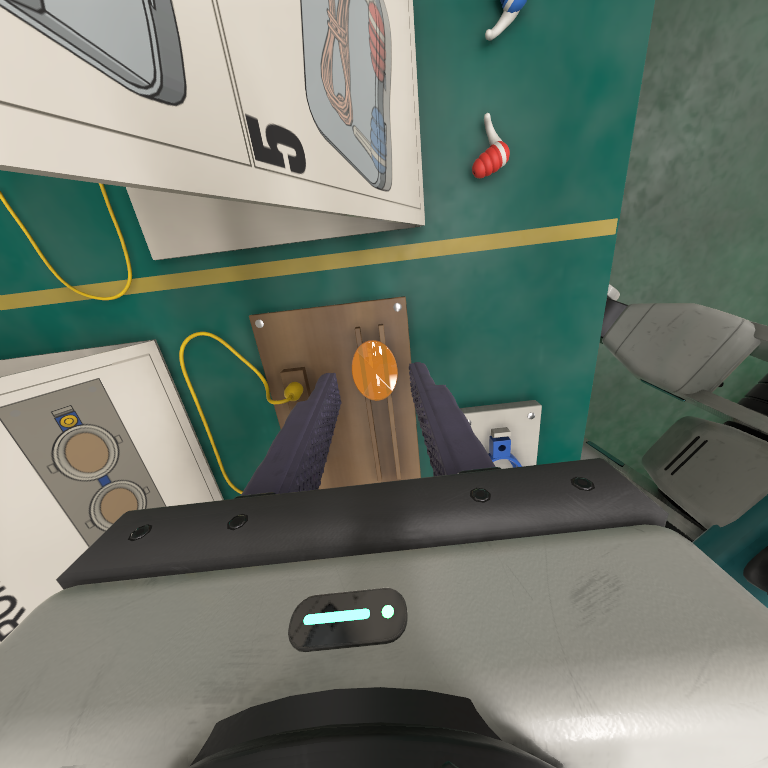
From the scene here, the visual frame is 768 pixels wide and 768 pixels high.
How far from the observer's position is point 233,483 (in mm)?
284

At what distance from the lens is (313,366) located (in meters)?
0.238

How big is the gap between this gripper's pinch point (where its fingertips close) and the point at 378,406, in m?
0.048

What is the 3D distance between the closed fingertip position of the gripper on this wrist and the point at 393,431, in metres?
0.063

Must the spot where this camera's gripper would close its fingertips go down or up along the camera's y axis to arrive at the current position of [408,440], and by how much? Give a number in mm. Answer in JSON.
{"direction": "down", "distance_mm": 51}

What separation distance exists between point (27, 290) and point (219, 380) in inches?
5.68

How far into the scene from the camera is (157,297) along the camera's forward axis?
0.719 ft

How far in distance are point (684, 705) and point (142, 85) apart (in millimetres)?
140

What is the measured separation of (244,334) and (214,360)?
0.035 meters

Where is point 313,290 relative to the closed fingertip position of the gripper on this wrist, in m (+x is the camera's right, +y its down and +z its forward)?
(-0.046, -0.070, 0.011)

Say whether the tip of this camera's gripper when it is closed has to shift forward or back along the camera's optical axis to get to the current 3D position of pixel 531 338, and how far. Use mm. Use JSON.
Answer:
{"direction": "forward", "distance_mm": 28}

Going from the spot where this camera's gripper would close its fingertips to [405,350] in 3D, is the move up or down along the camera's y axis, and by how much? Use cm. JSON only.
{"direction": "up", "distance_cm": 2.6}

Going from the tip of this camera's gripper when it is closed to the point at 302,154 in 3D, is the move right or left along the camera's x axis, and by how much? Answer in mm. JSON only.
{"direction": "left", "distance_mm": 22}

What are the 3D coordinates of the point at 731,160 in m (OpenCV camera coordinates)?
(0.981, -0.631, 0.826)

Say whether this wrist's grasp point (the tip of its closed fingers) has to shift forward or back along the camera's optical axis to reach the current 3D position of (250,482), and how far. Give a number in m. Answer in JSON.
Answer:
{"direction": "back", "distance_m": 0.107}

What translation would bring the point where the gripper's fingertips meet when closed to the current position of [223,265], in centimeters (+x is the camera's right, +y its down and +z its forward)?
(-10.9, -8.6, 0.4)

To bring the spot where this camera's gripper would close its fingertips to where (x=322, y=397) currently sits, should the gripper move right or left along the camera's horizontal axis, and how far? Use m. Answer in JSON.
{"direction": "left", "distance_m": 0.028}

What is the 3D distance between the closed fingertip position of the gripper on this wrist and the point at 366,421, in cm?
6.0

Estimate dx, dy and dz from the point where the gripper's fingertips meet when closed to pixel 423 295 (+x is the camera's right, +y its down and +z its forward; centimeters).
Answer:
(3.7, -6.7, 1.4)

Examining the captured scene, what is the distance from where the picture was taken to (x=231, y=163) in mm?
82
